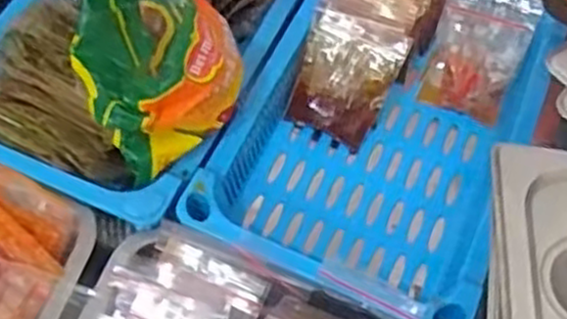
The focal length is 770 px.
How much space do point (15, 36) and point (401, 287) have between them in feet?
1.116

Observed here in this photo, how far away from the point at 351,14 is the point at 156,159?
0.613ft

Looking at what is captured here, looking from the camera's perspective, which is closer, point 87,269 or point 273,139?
point 87,269

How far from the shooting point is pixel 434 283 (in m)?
0.534

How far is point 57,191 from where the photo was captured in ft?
1.630

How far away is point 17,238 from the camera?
1.617 feet

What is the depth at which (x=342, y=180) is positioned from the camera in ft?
1.896

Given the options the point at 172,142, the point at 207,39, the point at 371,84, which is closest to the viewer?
the point at 207,39

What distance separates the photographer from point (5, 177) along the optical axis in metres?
0.503

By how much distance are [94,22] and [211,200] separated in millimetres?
143

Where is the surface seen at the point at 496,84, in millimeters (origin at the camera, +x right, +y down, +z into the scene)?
(167, -59, 598)

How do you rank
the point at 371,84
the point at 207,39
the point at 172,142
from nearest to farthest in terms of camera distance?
the point at 207,39, the point at 172,142, the point at 371,84

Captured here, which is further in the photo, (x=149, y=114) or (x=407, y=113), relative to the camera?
(x=407, y=113)

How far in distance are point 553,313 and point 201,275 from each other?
0.211 m

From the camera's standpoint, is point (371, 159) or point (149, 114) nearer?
point (149, 114)

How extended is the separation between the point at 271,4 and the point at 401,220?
197mm

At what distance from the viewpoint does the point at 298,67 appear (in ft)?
1.927

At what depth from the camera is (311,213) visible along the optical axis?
0.564 m

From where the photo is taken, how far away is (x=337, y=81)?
57.4 centimetres

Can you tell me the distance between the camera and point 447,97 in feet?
1.967

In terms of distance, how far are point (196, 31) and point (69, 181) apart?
13.3 centimetres

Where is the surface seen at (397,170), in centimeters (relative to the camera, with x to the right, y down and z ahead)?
(8.6, 0.8, 58.3)

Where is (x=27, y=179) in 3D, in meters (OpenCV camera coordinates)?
(-0.166, 0.013, 0.499)
